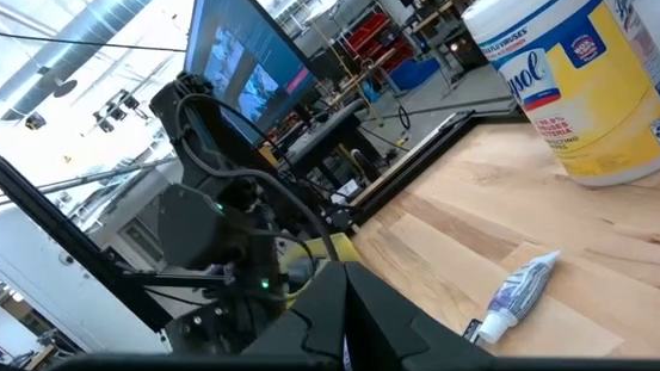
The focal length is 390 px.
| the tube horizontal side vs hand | Right |
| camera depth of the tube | 320 mm |
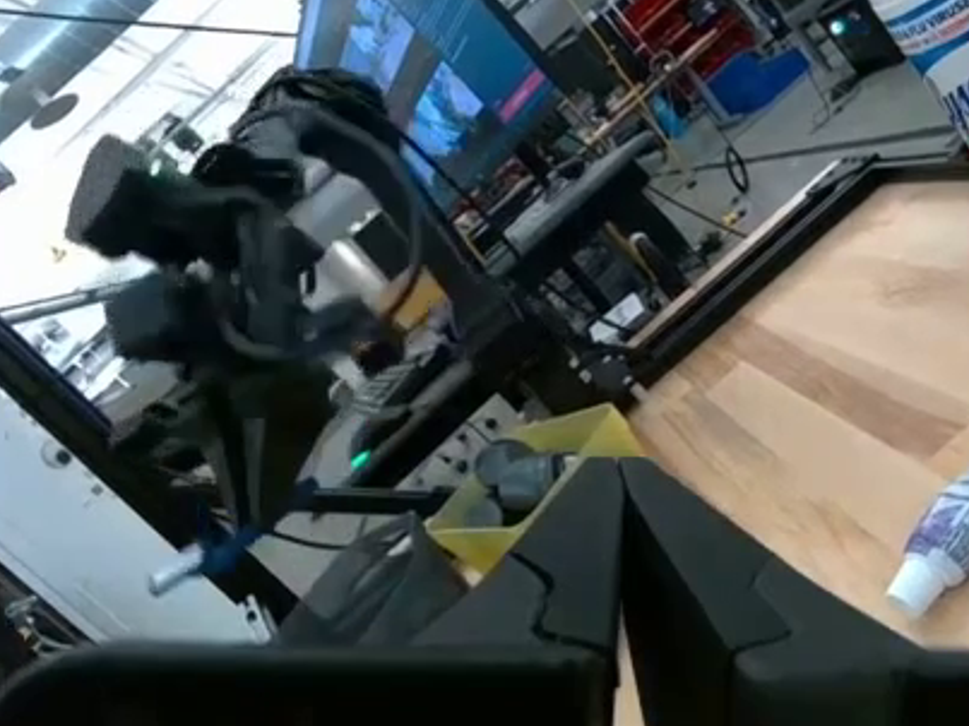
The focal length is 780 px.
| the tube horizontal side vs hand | Right |
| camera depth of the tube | 324 mm |
